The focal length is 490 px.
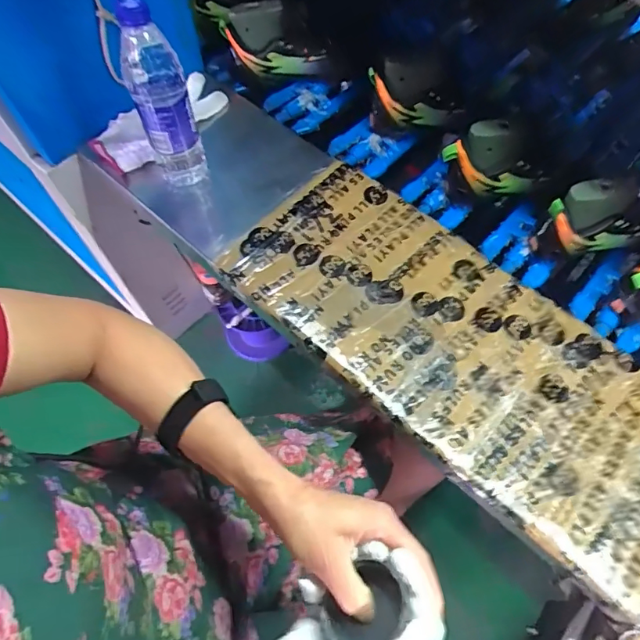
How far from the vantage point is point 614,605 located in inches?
17.65

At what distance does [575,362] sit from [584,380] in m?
0.02

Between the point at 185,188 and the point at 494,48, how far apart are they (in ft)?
2.27

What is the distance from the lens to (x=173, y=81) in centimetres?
56.3

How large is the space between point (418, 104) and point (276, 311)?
1.237 ft

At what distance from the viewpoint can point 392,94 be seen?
67.5cm

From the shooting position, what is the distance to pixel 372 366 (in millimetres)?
543

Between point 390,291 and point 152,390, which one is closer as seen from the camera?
point 152,390

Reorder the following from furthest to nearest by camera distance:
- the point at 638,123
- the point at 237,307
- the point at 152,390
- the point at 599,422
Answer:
1. the point at 237,307
2. the point at 638,123
3. the point at 599,422
4. the point at 152,390

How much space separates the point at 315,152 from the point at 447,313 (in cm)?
30.3

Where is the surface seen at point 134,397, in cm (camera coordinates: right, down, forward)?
(-15.7, 6.5, 41.9)

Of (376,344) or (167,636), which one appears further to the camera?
(376,344)

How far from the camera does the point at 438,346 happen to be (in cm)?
55.7

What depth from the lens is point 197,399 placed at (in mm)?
409

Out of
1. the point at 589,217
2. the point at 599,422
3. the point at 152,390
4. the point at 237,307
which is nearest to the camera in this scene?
the point at 152,390

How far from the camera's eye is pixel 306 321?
0.57 meters

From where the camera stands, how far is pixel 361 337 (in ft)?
1.84

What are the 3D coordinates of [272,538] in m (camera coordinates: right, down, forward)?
(-0.047, 0.219, 0.495)

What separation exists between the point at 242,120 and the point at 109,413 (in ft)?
2.12

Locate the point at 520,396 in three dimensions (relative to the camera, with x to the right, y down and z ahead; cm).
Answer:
(22.1, 8.4, 53.0)

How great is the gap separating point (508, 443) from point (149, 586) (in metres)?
0.36

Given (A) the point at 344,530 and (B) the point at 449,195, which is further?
(B) the point at 449,195

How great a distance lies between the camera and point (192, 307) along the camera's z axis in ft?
3.79
